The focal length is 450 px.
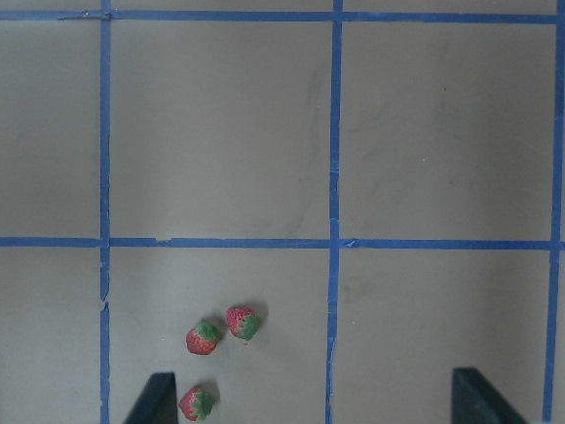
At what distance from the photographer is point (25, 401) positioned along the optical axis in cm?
48.1

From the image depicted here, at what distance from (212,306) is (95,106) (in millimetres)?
243

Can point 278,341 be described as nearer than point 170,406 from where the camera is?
No

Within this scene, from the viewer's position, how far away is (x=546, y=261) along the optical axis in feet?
1.59

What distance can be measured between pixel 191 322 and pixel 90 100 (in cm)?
25.6

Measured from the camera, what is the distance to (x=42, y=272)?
0.48 m

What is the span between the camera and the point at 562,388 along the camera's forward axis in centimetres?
49.2

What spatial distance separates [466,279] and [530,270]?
0.07m

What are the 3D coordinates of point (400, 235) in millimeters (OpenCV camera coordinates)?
(126, 25, 482)

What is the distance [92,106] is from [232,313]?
26.0cm

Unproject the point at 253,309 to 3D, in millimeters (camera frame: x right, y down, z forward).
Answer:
(-31, 105, 484)

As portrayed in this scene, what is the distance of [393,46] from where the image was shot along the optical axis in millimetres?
474

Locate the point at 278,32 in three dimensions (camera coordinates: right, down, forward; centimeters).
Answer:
(-0.5, -18.6, 47.1)

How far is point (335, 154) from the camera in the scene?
47.7 cm

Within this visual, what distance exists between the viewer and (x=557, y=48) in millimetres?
477

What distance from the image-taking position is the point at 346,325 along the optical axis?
19.11 inches

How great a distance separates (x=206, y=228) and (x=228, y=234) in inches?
0.96

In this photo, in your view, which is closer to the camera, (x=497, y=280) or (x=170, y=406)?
(x=170, y=406)

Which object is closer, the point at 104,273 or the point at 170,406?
the point at 170,406

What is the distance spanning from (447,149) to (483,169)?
0.143 ft

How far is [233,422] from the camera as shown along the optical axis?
0.49m
